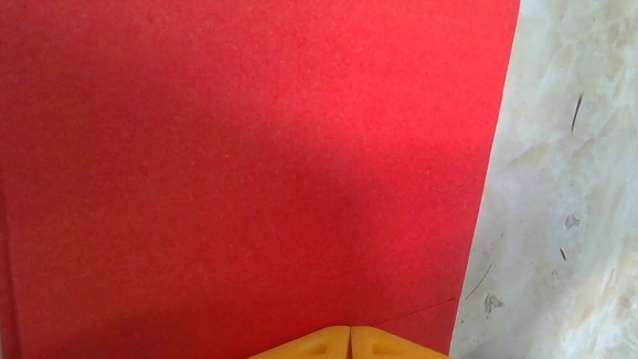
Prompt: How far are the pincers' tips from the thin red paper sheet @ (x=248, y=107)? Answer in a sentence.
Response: Measured from the fingertips, the thin red paper sheet @ (x=248, y=107) is 2.2 in away.

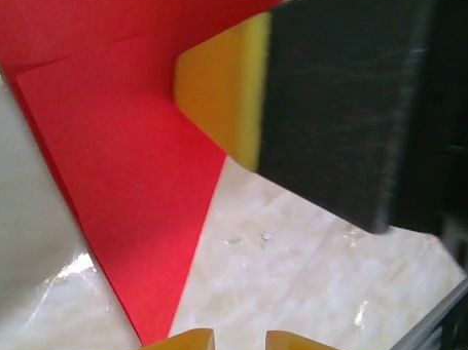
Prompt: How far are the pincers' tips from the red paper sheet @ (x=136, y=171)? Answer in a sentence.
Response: Measured from the fingertips, the red paper sheet @ (x=136, y=171) is 2.3 in away.

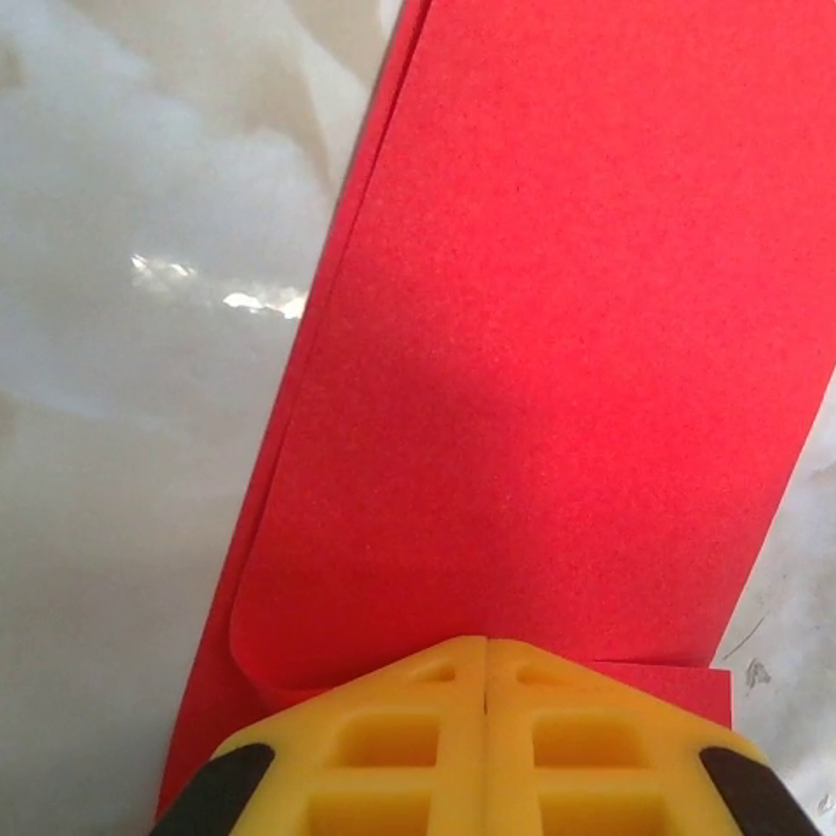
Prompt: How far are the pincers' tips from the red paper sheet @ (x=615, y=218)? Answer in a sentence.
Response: Measured from the fingertips, the red paper sheet @ (x=615, y=218) is 2.5 in away.

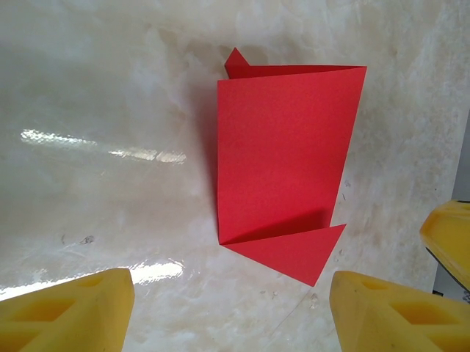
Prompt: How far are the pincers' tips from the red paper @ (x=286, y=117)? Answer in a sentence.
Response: Measured from the fingertips, the red paper @ (x=286, y=117) is 3.6 in away.

